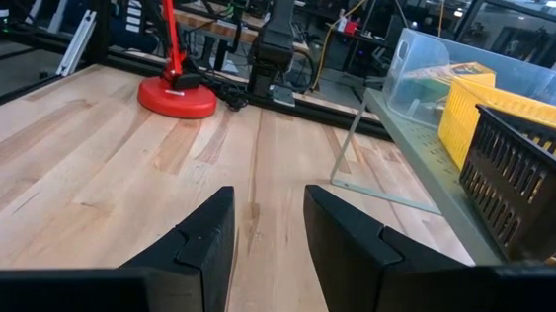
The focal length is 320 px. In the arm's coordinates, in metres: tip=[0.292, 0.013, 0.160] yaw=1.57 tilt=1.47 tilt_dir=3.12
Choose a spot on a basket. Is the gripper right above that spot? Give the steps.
Basket: pixel (512, 175)
Spot straight below the gripper: below the picture
Offset right in the picture ~ 0.129 m
Offset up in the picture ~ 0.052 m
Picture right, in the arm's axes = (cos(yaw), sin(yaw)) = (cos(1.57), sin(1.57)) = (0.001, 1.000)
Picture up, in the arm's axes = (-sin(yaw), cos(yaw)) = (-1.000, 0.001)
Move = offset right * picture right + offset up * picture up = 0.129 * (0.001, 1.000) + 0.052 * (-1.000, 0.001) = (-0.052, 0.129) m
Target = tip + move = (0.292, 0.013) + (-0.052, 0.129) = (0.240, 0.142) m
Length of the move = sqrt((-0.052)**2 + 0.129**2) = 0.139 m
Lined up (within 0.02 m)? 0.139 >= 0.02, so no
